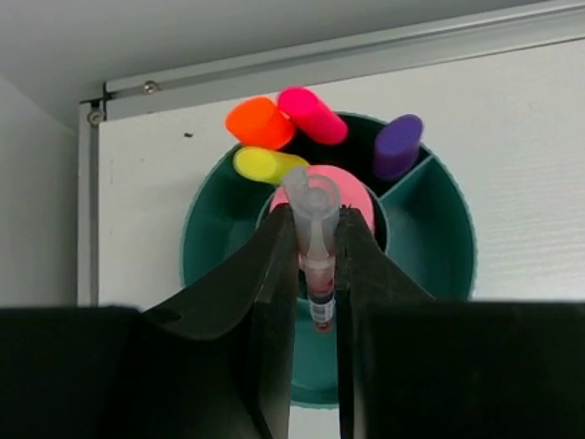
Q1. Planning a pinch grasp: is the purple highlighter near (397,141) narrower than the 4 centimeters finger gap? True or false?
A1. True.

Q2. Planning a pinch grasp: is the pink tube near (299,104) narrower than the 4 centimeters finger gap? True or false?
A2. True.

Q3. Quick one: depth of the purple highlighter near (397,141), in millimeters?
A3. 240 millimeters.

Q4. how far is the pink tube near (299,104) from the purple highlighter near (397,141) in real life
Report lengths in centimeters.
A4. 5.2 centimeters.

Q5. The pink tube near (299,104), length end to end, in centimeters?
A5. 3.9 centimeters.

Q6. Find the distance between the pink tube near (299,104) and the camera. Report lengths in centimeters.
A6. 25.6 centimeters.

